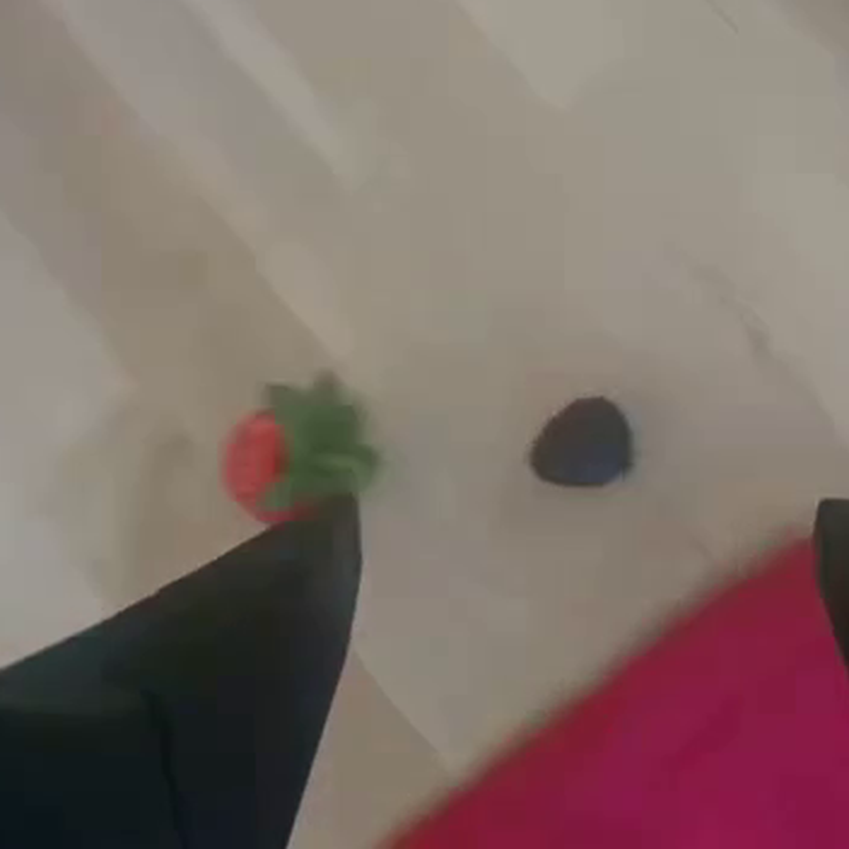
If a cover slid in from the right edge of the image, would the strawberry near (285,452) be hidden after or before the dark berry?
after
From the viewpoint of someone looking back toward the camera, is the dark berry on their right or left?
left
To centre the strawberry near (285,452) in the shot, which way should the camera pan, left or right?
left
